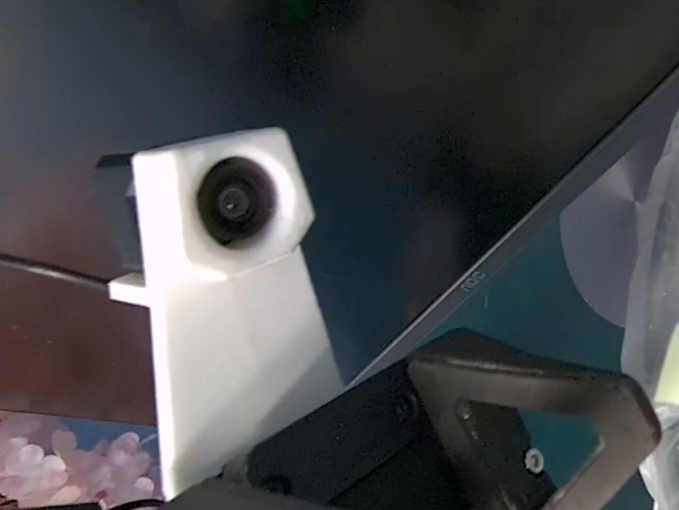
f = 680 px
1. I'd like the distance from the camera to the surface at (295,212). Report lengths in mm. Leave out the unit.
194
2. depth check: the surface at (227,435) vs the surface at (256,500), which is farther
surface at (227,435)
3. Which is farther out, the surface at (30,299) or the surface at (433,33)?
surface at (30,299)
